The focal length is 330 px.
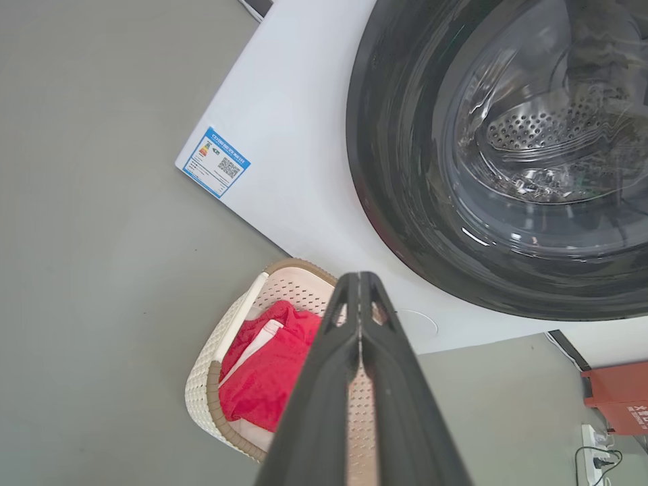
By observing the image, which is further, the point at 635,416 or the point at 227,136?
the point at 635,416

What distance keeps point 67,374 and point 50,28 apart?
0.535 m

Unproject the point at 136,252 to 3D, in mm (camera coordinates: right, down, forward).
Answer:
(-259, 12, 492)

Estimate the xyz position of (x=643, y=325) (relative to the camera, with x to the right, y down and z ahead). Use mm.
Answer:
(1081, 283, 999)

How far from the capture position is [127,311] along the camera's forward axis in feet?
1.492

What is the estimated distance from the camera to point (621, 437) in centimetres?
118.1

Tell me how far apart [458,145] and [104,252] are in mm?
472

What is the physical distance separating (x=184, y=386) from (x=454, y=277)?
0.387 m

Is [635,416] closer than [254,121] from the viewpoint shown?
No

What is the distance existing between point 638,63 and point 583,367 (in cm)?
140.8

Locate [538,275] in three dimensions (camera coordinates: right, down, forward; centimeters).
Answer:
(27.8, 4.2, 40.6)

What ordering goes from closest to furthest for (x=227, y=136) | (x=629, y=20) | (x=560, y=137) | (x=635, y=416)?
1. (x=629, y=20)
2. (x=560, y=137)
3. (x=227, y=136)
4. (x=635, y=416)

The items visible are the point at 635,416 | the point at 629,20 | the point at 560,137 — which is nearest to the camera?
the point at 629,20

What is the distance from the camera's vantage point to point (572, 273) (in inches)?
15.15

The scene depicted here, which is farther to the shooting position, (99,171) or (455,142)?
(99,171)

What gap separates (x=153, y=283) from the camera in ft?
1.601

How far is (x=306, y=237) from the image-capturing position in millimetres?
573

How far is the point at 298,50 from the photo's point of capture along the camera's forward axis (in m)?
0.350

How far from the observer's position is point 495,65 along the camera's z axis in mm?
304

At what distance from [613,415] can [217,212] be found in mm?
1566

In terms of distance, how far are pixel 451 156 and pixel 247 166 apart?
290 mm

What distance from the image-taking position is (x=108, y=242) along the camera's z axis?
47.6 cm

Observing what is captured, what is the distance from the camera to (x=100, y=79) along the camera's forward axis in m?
0.564
